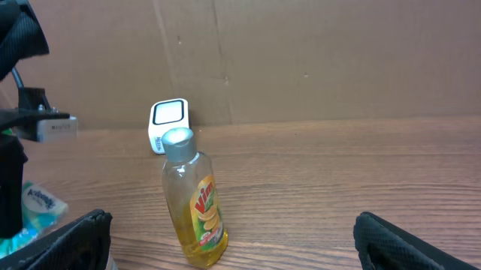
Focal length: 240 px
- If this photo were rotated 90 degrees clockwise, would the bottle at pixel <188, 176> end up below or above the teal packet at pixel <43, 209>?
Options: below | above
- below
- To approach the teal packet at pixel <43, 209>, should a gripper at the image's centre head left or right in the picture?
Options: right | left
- left
